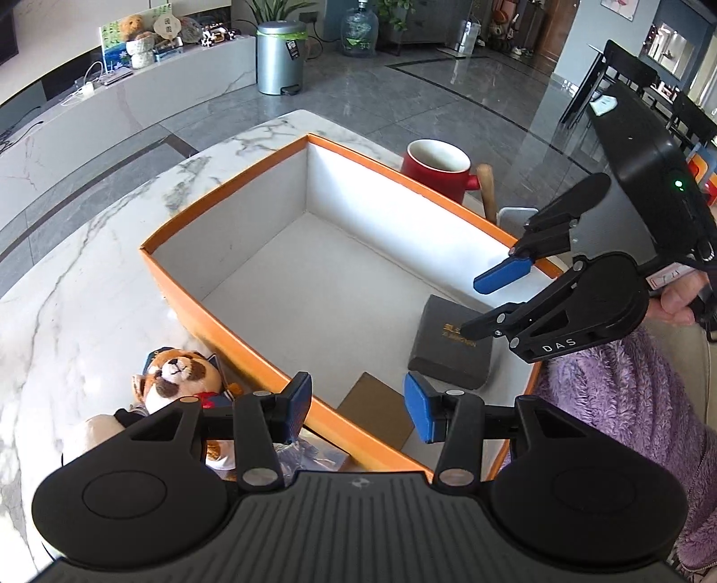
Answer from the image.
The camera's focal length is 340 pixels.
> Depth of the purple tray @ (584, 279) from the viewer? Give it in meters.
No purple tray in view, so I can't say.
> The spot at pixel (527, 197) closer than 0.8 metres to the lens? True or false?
False
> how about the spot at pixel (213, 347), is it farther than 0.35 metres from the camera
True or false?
False
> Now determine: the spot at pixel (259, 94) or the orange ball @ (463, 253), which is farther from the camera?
I can't find the orange ball in this picture.
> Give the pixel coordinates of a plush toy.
(177, 374)
